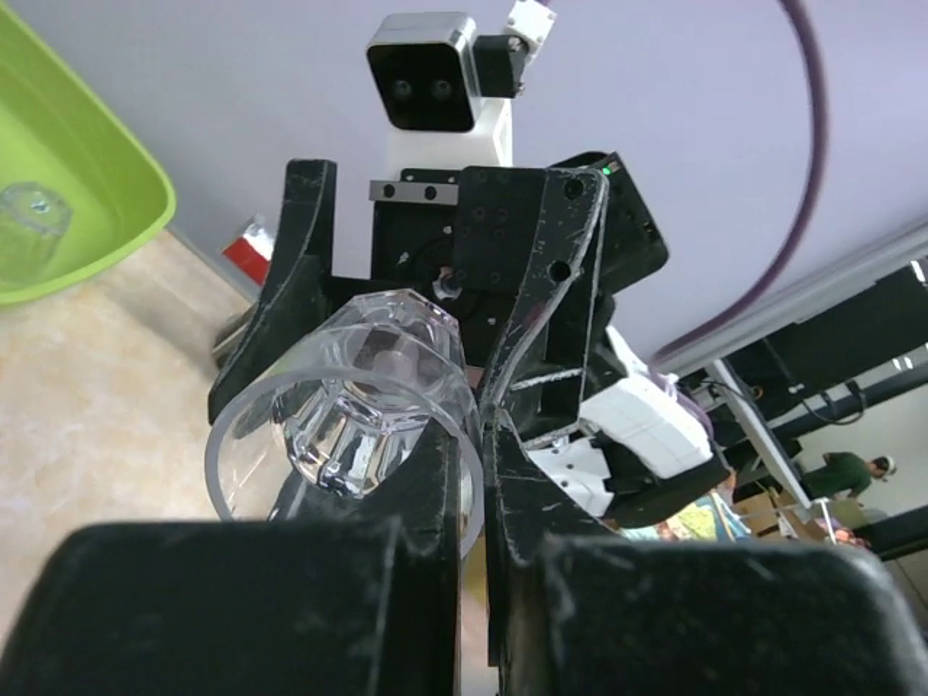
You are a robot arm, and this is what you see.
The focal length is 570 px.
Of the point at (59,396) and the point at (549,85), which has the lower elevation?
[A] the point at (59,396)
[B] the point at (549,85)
A
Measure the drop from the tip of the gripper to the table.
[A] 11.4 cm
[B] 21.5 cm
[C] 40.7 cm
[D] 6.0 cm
C
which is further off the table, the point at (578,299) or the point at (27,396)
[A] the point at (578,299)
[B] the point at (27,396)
A
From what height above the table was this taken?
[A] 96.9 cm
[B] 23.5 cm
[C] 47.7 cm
C
